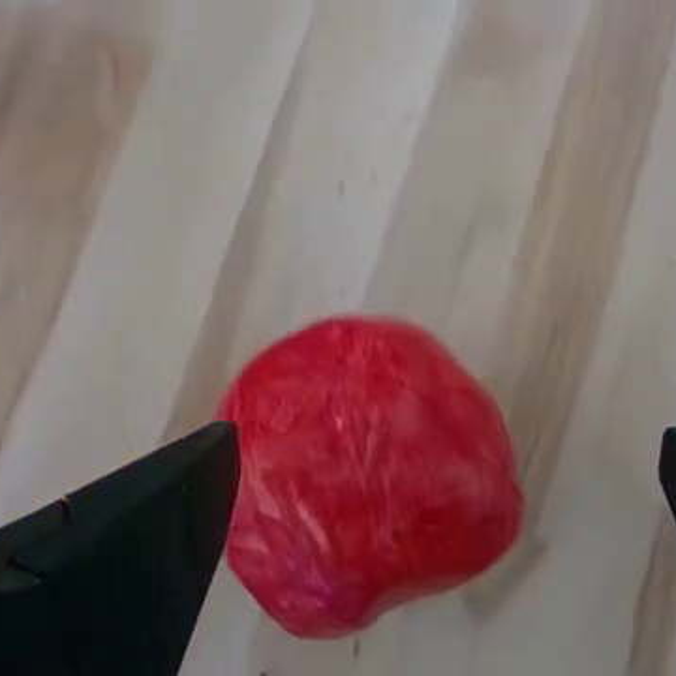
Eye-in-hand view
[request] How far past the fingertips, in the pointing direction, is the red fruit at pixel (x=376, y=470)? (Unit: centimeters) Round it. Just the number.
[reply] 2
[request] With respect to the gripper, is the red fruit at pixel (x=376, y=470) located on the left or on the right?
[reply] left
